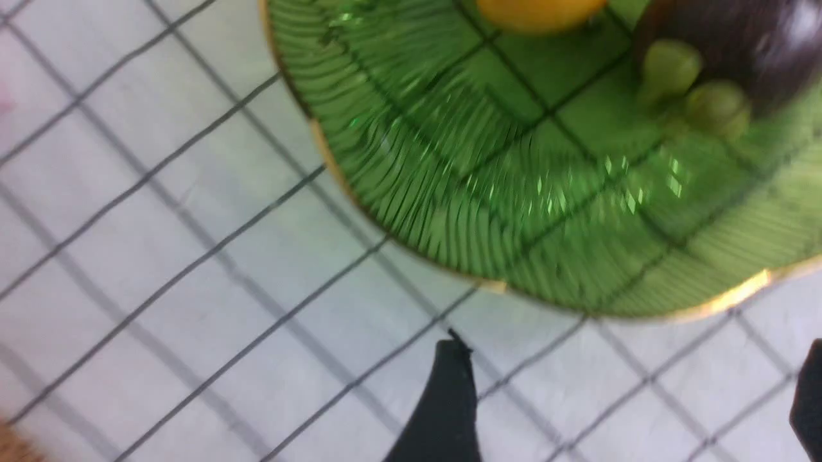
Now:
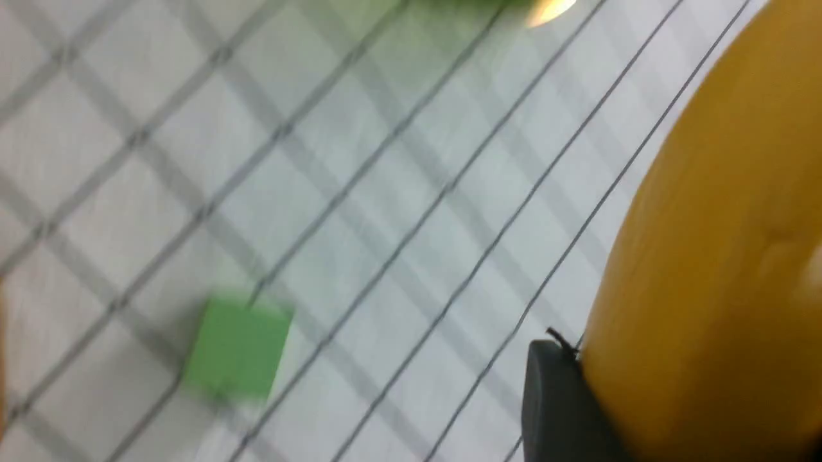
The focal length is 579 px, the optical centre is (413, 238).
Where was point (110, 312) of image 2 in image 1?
out of view
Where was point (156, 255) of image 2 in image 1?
out of view
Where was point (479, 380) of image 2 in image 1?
out of view
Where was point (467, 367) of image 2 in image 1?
out of view
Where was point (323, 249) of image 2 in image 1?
out of view
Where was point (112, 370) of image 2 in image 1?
out of view
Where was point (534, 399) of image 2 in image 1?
on the gripper
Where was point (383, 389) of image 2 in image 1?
out of view
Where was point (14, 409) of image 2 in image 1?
out of view
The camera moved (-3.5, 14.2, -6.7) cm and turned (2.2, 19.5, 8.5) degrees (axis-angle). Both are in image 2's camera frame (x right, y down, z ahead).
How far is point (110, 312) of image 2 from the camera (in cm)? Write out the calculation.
In image 1: out of view, so can't triangulate
Depth by eye ≈ 24.7 cm
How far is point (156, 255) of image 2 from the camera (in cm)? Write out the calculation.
In image 1: out of view, so can't triangulate
Depth by eye ≈ 25.4 cm
